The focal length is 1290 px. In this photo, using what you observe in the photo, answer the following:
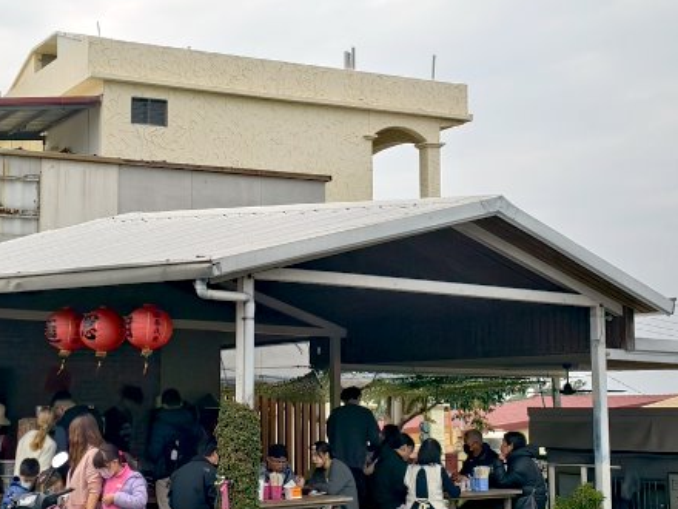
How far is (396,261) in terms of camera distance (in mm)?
13353

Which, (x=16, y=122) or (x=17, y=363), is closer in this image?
(x=17, y=363)

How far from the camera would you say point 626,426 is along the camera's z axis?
16949 millimetres

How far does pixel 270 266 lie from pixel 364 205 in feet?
8.07

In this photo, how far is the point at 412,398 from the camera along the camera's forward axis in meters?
30.2

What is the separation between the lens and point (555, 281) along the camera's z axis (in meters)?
12.4

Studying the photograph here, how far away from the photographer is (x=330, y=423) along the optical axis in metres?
13.2

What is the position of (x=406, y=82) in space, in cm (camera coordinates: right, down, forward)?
(169, -430, 3242)

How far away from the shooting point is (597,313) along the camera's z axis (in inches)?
497

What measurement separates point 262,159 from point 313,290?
14843 millimetres

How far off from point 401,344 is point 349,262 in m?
3.68

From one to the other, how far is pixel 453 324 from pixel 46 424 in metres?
5.58

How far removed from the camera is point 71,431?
958 centimetres

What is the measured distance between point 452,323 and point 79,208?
8985 millimetres

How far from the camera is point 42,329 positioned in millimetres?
15637

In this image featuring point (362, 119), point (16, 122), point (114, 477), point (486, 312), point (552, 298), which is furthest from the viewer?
point (362, 119)

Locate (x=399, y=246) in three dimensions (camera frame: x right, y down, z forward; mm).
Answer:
(613, -84, 12936)

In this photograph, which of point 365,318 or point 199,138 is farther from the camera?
point 199,138

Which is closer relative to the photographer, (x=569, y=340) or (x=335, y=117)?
(x=569, y=340)

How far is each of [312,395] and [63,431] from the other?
9.77 metres

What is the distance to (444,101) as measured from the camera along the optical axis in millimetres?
32908

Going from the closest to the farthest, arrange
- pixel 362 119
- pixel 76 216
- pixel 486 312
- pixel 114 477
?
1. pixel 114 477
2. pixel 486 312
3. pixel 76 216
4. pixel 362 119

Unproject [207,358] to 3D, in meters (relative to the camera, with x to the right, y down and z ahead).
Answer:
(-1.72, 1.37, 16.92)
